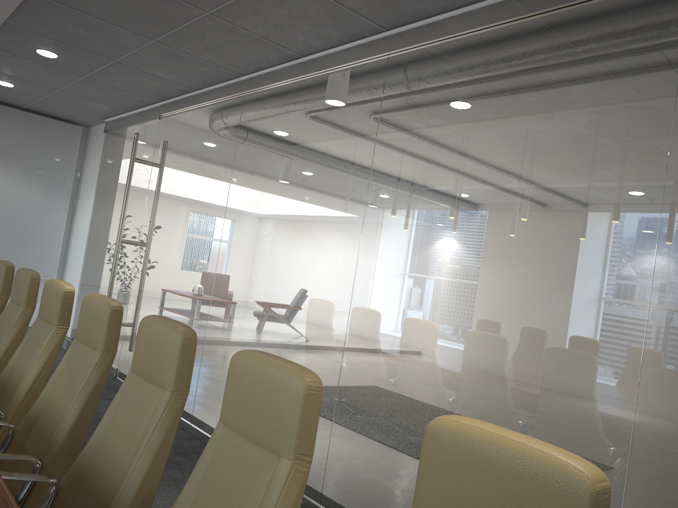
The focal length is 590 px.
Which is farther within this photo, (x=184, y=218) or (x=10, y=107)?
(x=10, y=107)

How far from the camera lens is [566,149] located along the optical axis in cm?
310

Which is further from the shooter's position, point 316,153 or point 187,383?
point 316,153

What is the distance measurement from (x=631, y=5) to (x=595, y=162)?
801 mm

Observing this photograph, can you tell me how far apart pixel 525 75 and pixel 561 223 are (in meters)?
0.92

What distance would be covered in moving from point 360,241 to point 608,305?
1.83 m

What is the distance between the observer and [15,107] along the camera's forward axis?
8897 millimetres

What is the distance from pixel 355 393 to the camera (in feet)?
13.2

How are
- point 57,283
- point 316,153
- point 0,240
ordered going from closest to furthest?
point 57,283 < point 316,153 < point 0,240

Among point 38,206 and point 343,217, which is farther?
point 38,206

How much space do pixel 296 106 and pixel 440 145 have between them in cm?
175

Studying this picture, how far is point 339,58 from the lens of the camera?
4.65 metres

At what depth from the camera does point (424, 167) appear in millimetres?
3842

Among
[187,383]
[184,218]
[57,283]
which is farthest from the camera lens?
[184,218]

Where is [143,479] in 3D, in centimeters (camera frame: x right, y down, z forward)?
(-72, 83, 216)

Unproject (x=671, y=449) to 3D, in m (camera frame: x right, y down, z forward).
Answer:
(1.43, 0.84, 2.53)

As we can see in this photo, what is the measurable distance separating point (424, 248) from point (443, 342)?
619mm

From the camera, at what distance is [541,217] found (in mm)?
3150

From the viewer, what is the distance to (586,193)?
298cm

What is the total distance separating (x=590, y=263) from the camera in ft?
9.55

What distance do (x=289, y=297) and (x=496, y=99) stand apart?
2.24 meters

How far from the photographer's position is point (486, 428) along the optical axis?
51.2 inches

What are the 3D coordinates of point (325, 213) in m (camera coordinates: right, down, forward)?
(-0.11, -0.31, 4.55)
